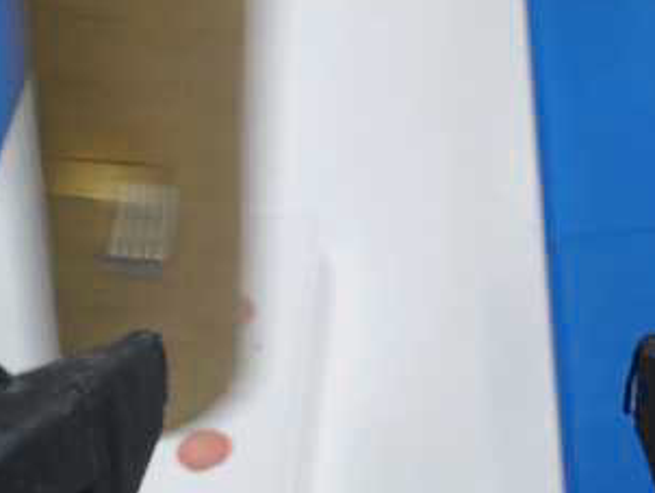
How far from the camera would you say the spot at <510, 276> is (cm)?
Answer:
~50.6 centimetres
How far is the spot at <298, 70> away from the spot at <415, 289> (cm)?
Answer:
~15.6 centimetres
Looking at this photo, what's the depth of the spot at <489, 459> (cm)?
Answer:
~44.2 centimetres
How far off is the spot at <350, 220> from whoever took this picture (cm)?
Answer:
~54.1 centimetres
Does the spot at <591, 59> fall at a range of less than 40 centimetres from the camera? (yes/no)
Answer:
No
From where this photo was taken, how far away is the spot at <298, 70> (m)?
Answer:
~0.624 metres
